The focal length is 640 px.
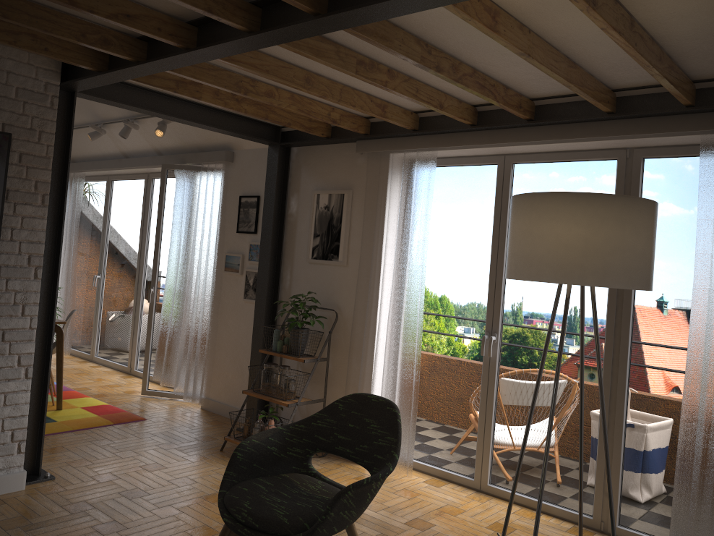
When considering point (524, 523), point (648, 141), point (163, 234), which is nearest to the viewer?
point (648, 141)

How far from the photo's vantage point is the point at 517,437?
13.7ft

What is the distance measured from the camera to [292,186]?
5.29 m

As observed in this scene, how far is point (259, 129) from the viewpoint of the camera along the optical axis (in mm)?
5064

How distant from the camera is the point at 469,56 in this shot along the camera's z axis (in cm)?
309

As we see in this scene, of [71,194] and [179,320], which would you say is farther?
[71,194]

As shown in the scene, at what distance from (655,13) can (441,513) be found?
2.91m

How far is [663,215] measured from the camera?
3636 mm

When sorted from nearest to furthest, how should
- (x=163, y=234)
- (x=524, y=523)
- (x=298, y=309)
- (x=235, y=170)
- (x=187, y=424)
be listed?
(x=524, y=523)
(x=298, y=309)
(x=187, y=424)
(x=235, y=170)
(x=163, y=234)

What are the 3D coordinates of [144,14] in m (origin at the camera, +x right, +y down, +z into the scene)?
(-0.93, -1.11, 2.75)

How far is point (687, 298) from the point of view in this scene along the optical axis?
3.54 m

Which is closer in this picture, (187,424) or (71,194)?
(187,424)

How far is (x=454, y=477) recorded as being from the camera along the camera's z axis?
4431mm

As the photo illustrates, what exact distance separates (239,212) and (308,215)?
0.85m

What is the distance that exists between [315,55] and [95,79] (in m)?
1.42

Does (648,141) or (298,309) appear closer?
(648,141)

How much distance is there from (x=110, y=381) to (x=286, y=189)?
307 centimetres

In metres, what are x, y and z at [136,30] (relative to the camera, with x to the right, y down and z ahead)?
(-0.96, -1.03, 2.75)

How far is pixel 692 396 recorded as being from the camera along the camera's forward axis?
10.7ft

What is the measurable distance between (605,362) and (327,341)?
1.93 metres

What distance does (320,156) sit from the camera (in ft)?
16.7

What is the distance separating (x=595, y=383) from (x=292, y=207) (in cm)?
269

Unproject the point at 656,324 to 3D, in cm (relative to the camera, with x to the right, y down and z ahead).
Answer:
(169, 32, 364)
